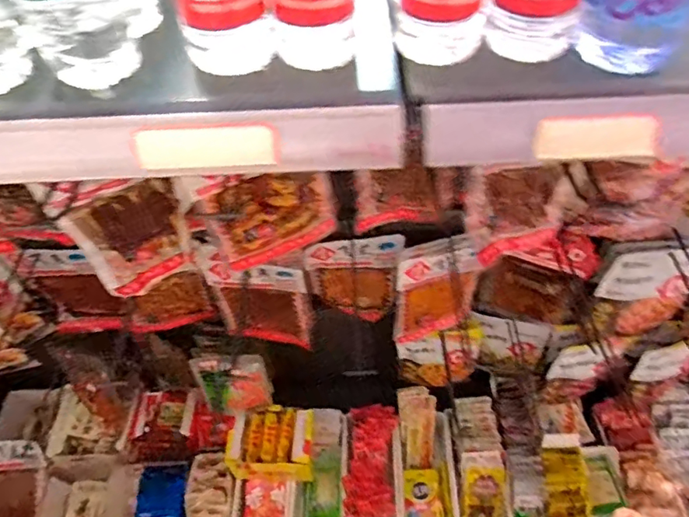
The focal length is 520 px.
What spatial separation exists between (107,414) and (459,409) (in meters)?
0.829

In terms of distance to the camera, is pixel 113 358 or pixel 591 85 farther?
pixel 113 358

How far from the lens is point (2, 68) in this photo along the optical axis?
39.4cm

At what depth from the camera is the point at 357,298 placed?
3.258ft

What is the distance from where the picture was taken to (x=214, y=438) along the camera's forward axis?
1260 millimetres

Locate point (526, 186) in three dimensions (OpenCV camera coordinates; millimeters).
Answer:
(224, -87, 635)

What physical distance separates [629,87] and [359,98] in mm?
197

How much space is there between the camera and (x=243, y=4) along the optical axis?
0.352m

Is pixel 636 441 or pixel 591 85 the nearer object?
pixel 591 85

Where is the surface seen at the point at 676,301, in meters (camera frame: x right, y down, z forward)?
(0.596, 0.077, 0.917)

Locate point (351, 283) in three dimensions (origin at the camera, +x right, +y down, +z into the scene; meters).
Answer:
(0.013, 0.047, 0.965)

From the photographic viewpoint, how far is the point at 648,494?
1110 mm

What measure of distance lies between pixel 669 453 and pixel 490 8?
1.221m

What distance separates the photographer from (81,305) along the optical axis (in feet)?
3.348

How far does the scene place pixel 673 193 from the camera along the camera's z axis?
0.716m

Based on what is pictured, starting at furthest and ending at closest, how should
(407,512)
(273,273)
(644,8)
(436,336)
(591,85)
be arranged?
(407,512) > (436,336) > (273,273) > (591,85) > (644,8)

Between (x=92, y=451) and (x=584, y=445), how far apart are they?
115.7 cm

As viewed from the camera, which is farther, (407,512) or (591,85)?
(407,512)

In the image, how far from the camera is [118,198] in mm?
629

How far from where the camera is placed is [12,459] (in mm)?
1207

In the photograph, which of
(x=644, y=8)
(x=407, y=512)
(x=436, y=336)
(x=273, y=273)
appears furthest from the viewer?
(x=407, y=512)

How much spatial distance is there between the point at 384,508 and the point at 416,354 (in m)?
0.350

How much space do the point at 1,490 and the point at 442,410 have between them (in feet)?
3.408
